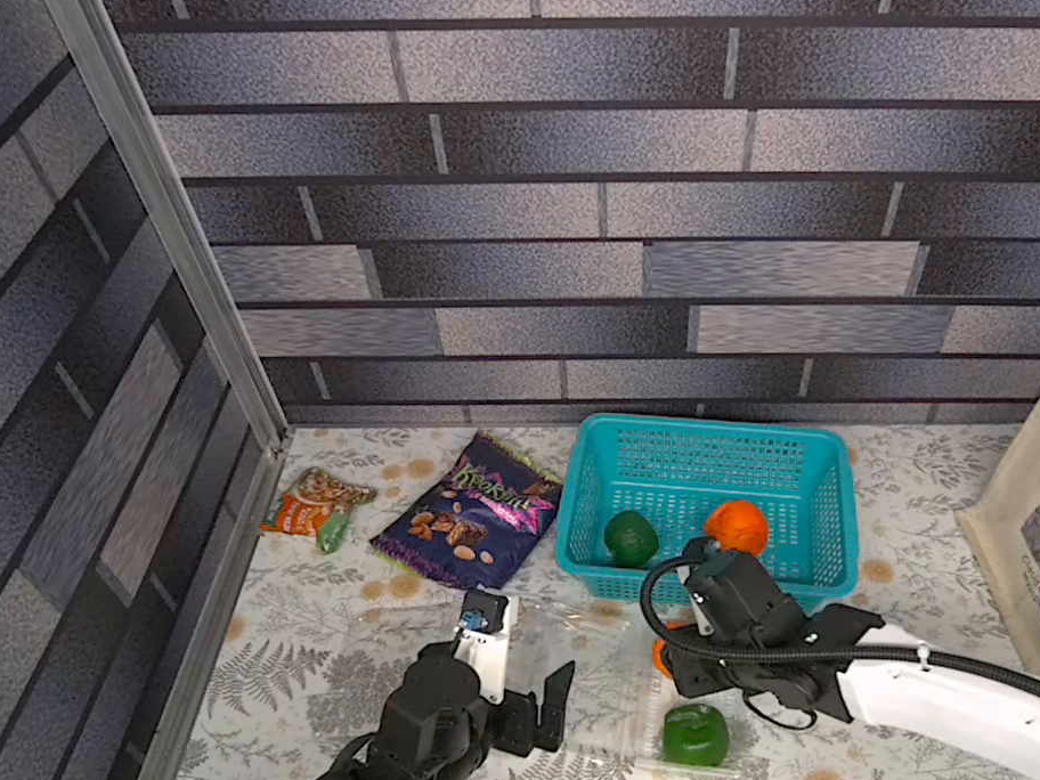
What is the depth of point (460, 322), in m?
1.134
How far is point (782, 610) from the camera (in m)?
0.683
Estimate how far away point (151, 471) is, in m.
0.970
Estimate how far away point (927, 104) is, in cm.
91.9
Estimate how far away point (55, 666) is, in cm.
80.2
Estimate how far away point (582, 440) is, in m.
1.081
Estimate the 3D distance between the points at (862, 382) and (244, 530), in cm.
92.2
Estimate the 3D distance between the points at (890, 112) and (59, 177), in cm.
87.1
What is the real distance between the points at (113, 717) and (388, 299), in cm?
59.4
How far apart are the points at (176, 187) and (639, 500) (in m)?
0.677
